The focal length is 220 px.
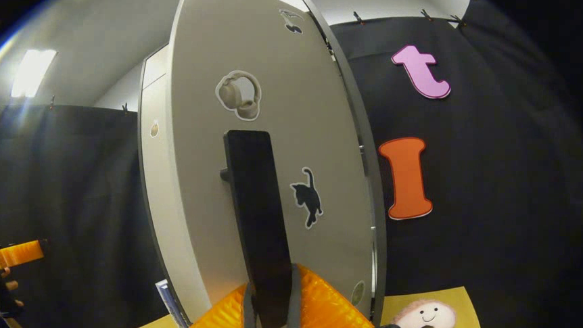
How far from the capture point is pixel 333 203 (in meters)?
0.20

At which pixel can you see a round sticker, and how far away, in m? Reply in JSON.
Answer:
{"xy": [239, 94], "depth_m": 0.164}

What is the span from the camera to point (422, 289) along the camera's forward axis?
0.54 m

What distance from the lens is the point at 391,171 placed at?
692 mm

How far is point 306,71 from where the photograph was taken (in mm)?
230

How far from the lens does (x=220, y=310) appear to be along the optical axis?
0.09m

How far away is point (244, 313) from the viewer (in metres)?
0.09

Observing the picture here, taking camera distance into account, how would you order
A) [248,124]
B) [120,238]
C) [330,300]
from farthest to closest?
[120,238] → [248,124] → [330,300]

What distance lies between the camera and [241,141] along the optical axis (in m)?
0.13

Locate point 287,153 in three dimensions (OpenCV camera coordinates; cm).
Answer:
(-0.3, -1.0, 18.2)

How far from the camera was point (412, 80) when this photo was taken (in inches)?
24.91

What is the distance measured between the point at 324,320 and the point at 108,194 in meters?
0.82

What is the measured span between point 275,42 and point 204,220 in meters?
0.22

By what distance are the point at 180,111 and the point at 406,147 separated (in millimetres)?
701

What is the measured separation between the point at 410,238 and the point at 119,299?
102.3 cm

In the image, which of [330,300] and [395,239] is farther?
[395,239]

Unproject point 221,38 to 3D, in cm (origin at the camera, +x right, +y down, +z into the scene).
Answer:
(-6.0, -13.7, 16.5)

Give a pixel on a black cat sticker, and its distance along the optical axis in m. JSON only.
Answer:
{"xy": [307, 197], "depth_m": 0.185}

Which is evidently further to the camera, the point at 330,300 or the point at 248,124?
the point at 248,124
